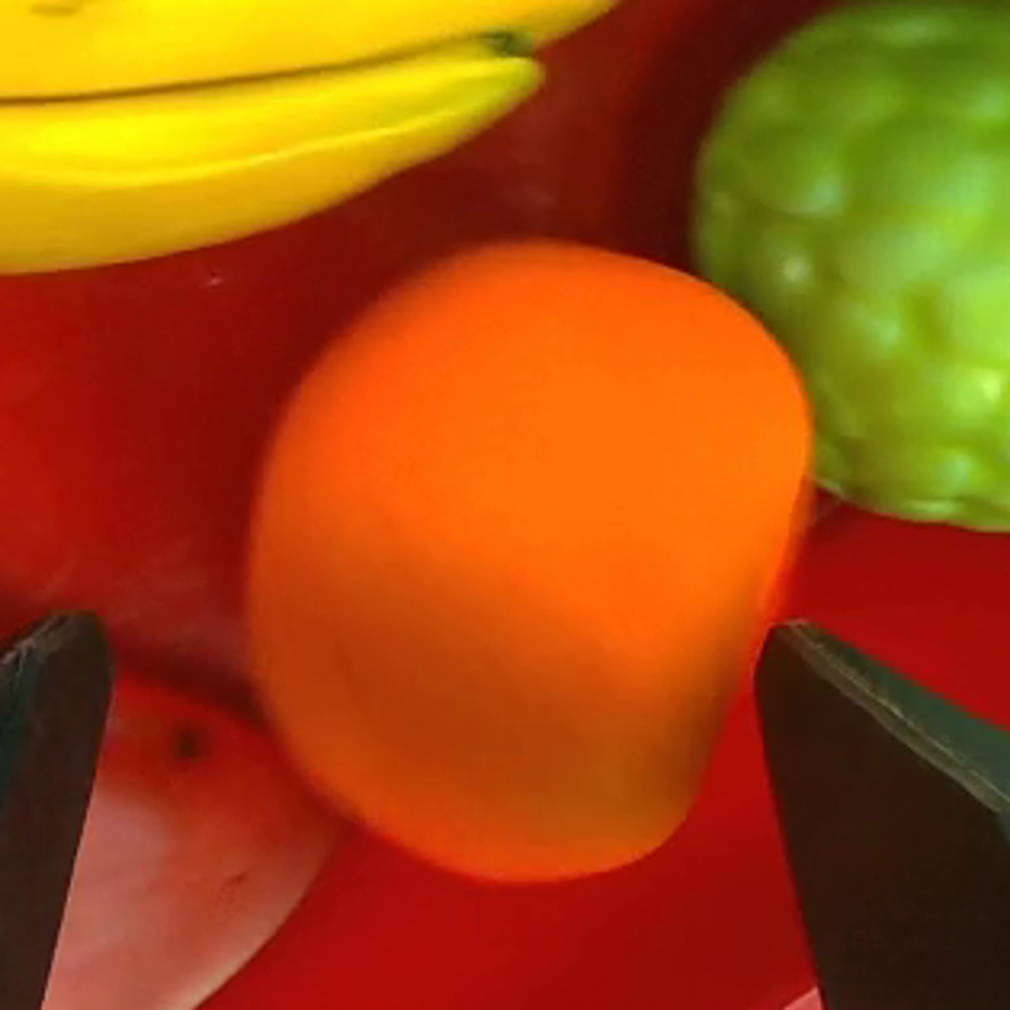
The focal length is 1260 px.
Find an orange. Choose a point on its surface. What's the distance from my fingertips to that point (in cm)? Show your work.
Where the fingertips would meet: at (430, 648), depth ~ 14.9 cm
Orange: at (521, 553), depth ~ 13.2 cm
Ahead = object depth - fingertip depth = 13.2 - 14.9 = -1.7 cm
Right of the fingertips ~ 1.0 cm
Down from the fingertips ~ -1.2 cm
Total distance = sqrt(ahead**2 + right**2 + down**2) = sqrt((-1.7)**2 + 1.0**2 + (-1.2)**2) = 2.3 cm
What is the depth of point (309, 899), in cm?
18.2
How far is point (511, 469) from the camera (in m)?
0.133
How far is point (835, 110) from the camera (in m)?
0.147
